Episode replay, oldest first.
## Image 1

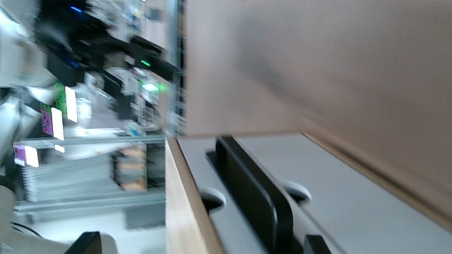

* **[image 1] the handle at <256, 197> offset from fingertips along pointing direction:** 0.100 m
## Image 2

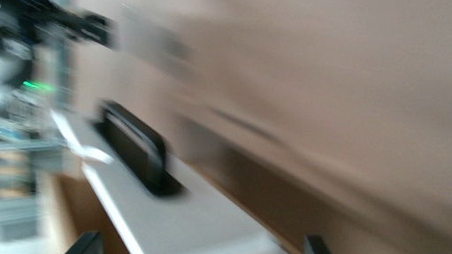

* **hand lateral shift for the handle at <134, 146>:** 0.071 m to the left
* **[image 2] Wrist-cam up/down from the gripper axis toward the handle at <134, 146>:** up
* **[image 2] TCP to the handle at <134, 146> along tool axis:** 0.140 m
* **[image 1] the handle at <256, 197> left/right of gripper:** right
